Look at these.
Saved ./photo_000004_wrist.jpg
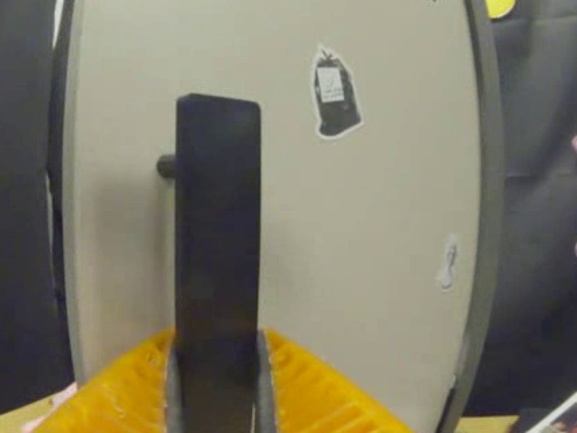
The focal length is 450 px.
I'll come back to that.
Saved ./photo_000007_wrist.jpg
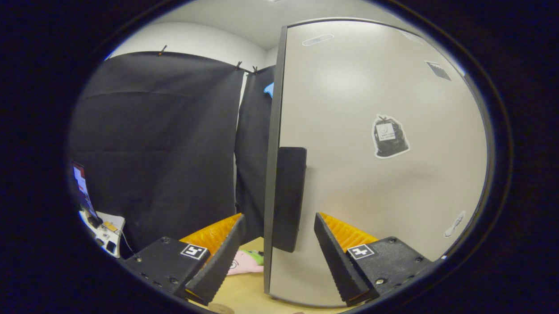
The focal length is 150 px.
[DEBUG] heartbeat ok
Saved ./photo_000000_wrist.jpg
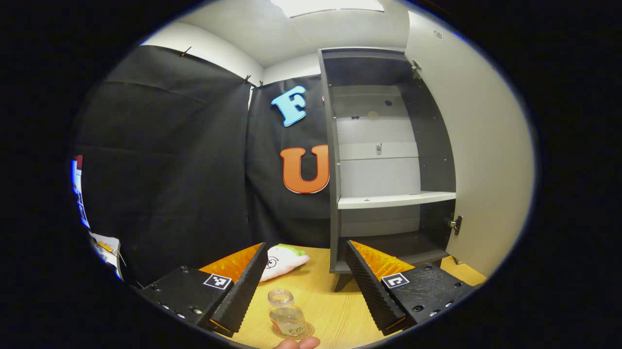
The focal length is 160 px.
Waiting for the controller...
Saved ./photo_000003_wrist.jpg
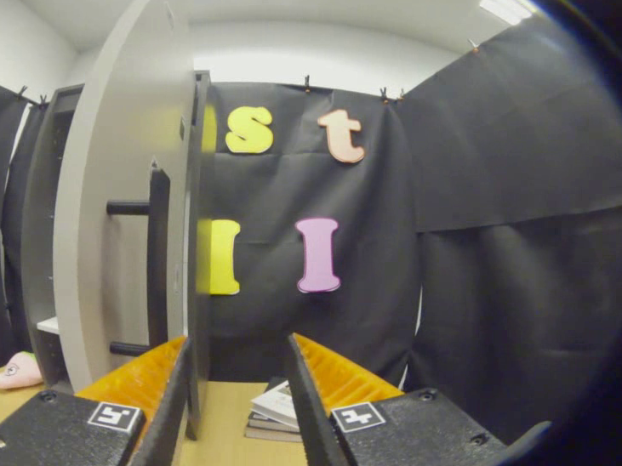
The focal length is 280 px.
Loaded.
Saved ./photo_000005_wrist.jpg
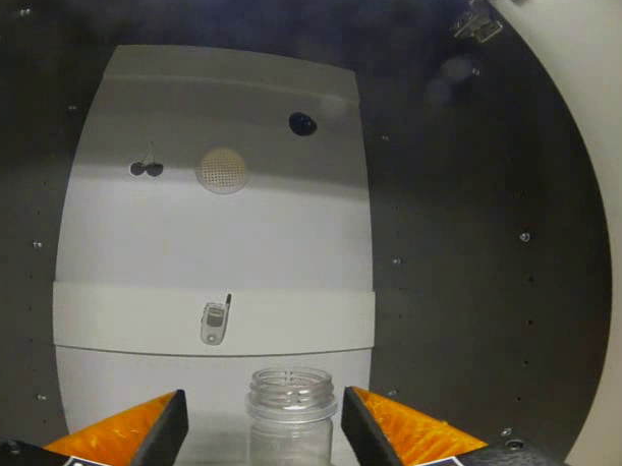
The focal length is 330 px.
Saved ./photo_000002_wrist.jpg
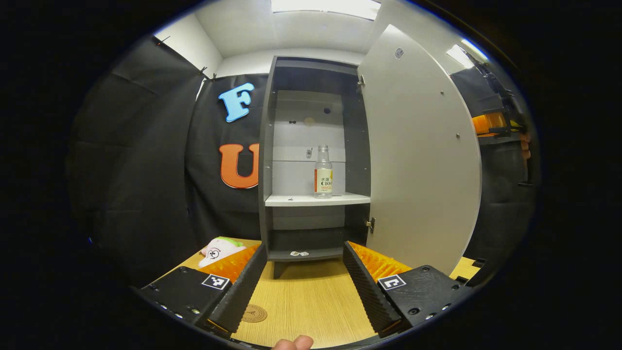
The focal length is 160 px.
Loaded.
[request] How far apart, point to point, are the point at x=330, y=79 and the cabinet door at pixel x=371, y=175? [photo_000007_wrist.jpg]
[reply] ~5.8in
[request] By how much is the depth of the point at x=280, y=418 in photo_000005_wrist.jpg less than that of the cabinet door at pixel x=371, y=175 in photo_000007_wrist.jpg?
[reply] 0.9in
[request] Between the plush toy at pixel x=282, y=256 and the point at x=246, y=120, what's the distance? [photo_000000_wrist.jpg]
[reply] ~36.6in
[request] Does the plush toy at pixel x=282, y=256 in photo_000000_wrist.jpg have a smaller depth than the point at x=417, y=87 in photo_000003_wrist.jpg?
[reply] yes
